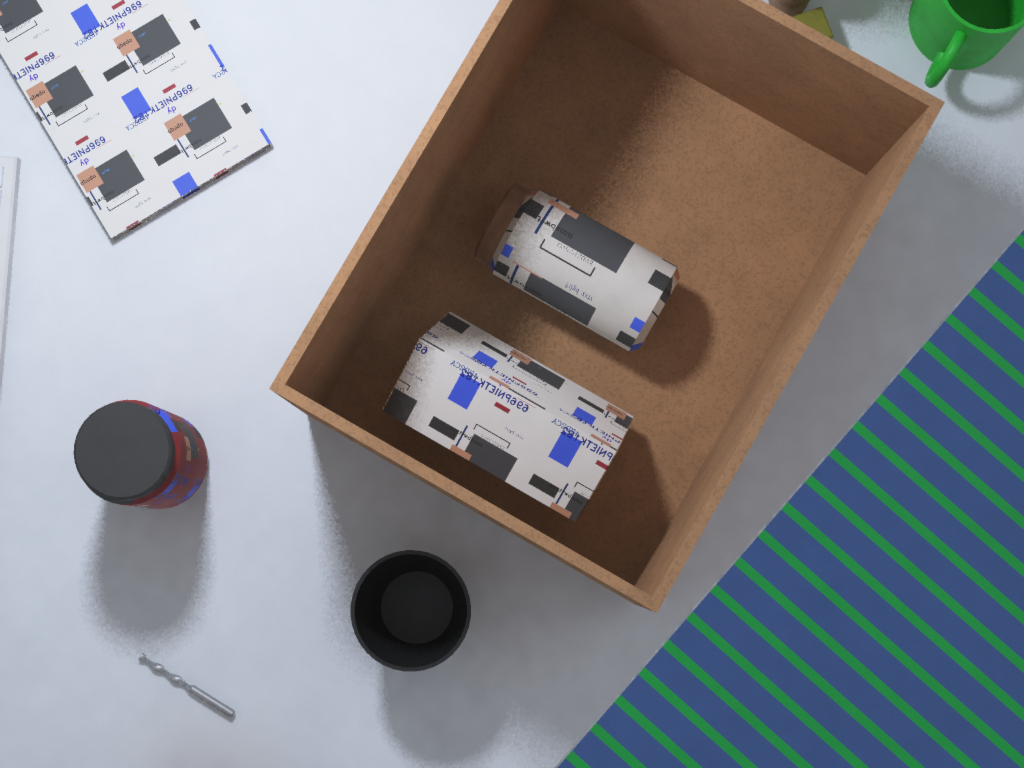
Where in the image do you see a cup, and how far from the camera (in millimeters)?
[410, 610], 1377 millimeters

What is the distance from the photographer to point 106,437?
1.256 m

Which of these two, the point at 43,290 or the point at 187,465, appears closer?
the point at 187,465

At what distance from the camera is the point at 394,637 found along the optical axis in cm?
137.1

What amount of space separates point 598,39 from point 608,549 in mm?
413

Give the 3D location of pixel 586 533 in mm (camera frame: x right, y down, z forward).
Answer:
(59, 118, 1384)

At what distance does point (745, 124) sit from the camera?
4.646 feet

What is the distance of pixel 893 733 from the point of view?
209.9 centimetres

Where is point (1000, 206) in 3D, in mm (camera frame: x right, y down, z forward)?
(394, -143, 1412)

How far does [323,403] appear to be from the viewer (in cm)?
138.6

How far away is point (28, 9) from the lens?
1417 millimetres

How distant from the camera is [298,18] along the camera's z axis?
56.24 inches

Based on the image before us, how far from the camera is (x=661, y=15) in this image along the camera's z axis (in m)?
1.318

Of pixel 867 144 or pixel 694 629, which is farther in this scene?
pixel 694 629

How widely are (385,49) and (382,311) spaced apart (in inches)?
8.50

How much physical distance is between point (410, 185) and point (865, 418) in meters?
1.061

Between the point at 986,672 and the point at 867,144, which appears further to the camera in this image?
the point at 986,672

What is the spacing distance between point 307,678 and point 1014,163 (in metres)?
0.701
